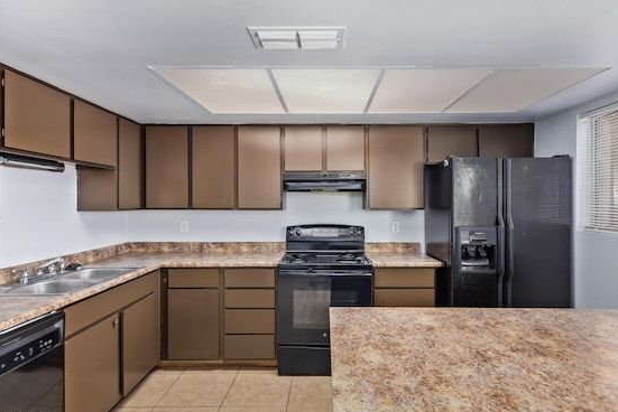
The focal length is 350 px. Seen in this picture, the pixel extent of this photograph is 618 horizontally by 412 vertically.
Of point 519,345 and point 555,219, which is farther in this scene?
point 555,219

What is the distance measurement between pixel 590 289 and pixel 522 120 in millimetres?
1536

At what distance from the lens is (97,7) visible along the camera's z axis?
54.0 inches

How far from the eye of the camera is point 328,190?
11.0 feet

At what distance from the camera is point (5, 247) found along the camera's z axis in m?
2.33

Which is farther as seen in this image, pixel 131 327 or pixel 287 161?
pixel 287 161

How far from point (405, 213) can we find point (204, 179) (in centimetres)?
201

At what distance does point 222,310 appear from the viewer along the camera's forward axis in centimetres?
303

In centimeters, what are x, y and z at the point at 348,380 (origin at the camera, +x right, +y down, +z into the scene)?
(12, 51, 102)

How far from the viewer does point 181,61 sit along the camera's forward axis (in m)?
1.88

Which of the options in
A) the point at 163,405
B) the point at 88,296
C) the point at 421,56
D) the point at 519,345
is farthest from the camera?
the point at 163,405

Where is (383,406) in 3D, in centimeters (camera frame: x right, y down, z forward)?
(19, 51, 88)

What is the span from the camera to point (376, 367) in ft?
3.57

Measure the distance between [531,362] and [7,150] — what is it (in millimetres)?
2629

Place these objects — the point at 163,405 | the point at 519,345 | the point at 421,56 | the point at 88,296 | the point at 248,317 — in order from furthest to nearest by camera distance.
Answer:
1. the point at 248,317
2. the point at 163,405
3. the point at 88,296
4. the point at 421,56
5. the point at 519,345

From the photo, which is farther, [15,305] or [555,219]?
[555,219]

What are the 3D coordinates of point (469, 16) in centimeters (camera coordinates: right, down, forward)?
(66, -78, 139)

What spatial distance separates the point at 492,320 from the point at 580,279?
5.82 ft

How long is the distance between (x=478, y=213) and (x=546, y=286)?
813 millimetres

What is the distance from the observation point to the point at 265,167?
3.34 meters

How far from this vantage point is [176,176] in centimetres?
339

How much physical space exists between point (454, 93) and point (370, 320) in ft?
5.62

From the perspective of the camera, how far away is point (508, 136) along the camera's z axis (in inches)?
127
